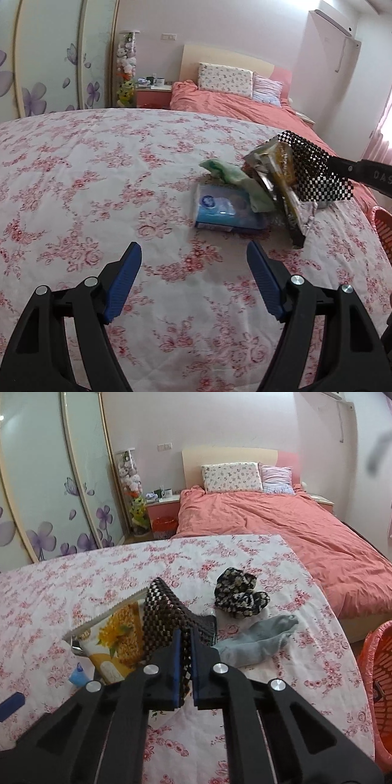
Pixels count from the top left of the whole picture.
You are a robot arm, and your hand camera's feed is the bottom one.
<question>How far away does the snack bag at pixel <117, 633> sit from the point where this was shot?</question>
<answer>The camera's distance to the snack bag at pixel <117, 633> comes out to 0.152 meters.</answer>
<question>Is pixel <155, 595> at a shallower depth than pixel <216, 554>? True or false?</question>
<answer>true</answer>
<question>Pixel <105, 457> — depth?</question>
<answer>The z-distance from the camera to pixel <105, 457> is 1.655 meters.</answer>
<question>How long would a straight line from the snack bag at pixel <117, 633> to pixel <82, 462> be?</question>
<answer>In the real scene, the snack bag at pixel <117, 633> and pixel <82, 462> are separated by 1.953 meters, point to point.</answer>
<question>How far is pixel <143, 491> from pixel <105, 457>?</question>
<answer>The straight-line distance between pixel <143, 491> and pixel <105, 457> is 0.717 meters.</answer>
